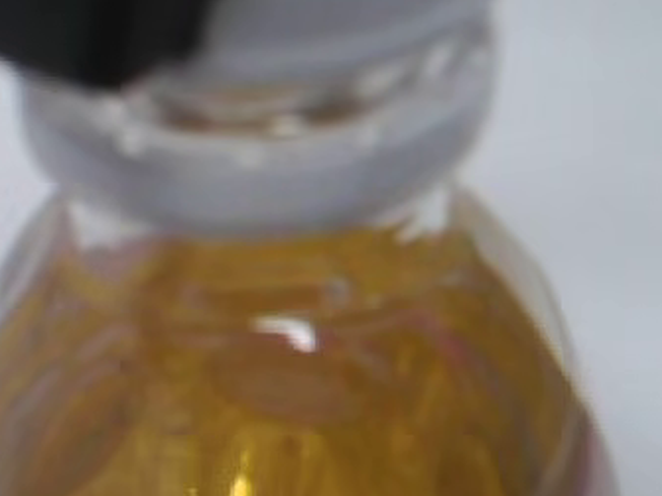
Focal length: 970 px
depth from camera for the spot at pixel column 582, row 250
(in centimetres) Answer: The camera is 29.9 cm from the spot at pixel column 582, row 250.
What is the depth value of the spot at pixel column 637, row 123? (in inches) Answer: It's 12.7 in away.
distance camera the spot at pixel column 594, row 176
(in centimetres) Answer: Roughly 31.4 cm from the viewpoint.
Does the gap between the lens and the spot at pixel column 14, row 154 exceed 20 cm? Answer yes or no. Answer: Yes
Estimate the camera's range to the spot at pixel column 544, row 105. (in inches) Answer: 13.2 in, roughly.
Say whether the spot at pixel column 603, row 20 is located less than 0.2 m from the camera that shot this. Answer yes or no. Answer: No
